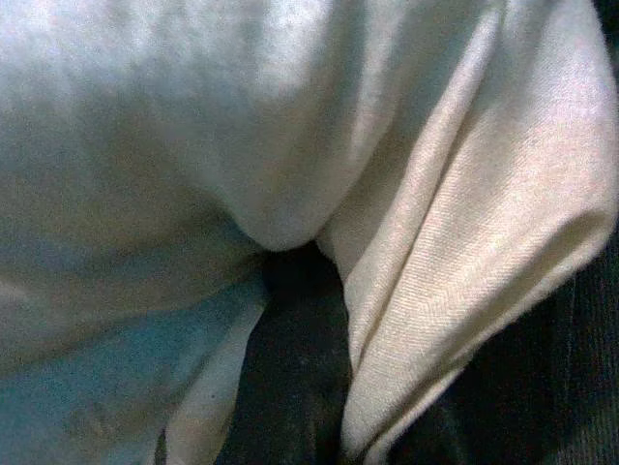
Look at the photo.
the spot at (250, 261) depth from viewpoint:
81 mm.
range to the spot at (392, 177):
59 mm.
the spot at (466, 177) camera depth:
56 mm.
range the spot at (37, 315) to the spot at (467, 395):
73 mm.
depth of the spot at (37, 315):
70 mm.
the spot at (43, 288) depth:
65 mm.
